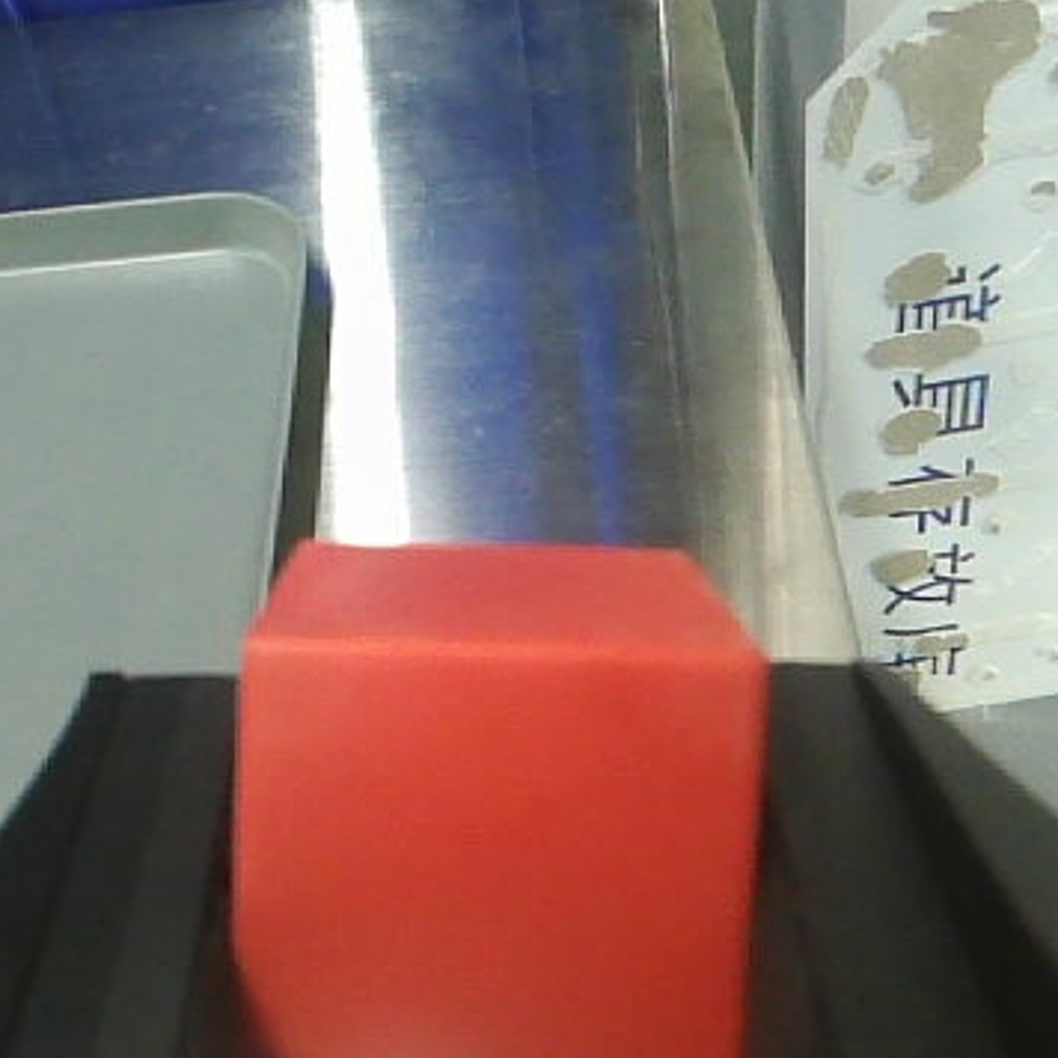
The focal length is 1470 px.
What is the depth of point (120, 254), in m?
0.451
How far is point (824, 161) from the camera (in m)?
0.827
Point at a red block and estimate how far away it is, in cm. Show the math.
Location: (500, 744)
Opposite edges: (236, 837), (753, 843)
Apparent size = sqrt((753 - 236)**2 + (843 - 837)**2) = 517 px
Actual size ~ 3.4 cm
Distance from the camera = focal length * actual size / apparent size = 1470 * 3.4 / 517 = 9.7 cm
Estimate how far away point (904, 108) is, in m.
0.811
